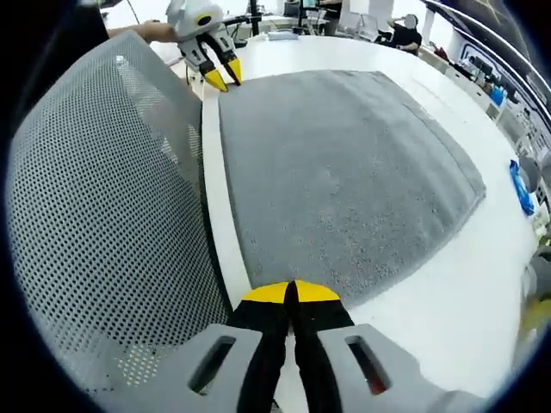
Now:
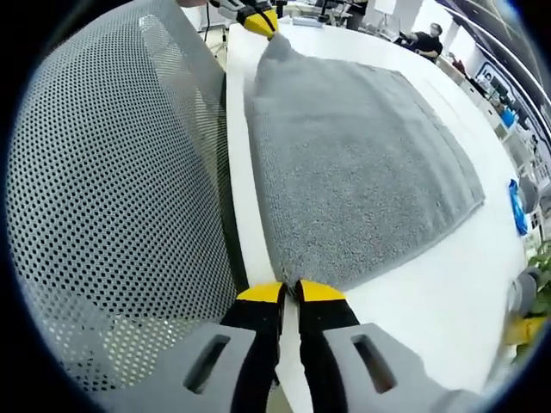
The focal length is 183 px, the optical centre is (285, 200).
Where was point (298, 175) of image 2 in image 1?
[274, 204]
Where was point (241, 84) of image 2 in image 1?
[217, 111]
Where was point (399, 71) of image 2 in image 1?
[379, 71]
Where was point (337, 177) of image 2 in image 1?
[316, 201]
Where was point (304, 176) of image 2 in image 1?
[280, 205]
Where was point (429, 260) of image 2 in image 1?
[428, 273]
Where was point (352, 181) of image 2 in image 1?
[333, 203]
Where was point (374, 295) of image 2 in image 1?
[367, 320]
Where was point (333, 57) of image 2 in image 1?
[310, 68]
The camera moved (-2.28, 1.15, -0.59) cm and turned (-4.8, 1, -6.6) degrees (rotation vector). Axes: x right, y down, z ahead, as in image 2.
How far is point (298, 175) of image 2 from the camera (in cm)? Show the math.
In image 1: (274, 204)
Lens distortion: small
Corrected for the turn = (274, 204) rotated by (4.8, -1, 6.6) degrees = (271, 187)
Disparity in x = 271 − 298 = -27 px
Pixels from centre = 271 − 285 = -14 px
Depth = (focal length × move right − pixels from centre × move ahead) ÷ disparity = (183 × (-2.28) − (-14) × (-0.59)) ÷ (-27) = (-417.24 − 8.26) ÷ (-27) = -425.5 ÷ (-27) = 15.8 cm
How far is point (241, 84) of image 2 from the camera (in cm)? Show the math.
In image 1: (217, 111)
Lens distortion: too large to triangulate
Depth ≈ 21.9 cm
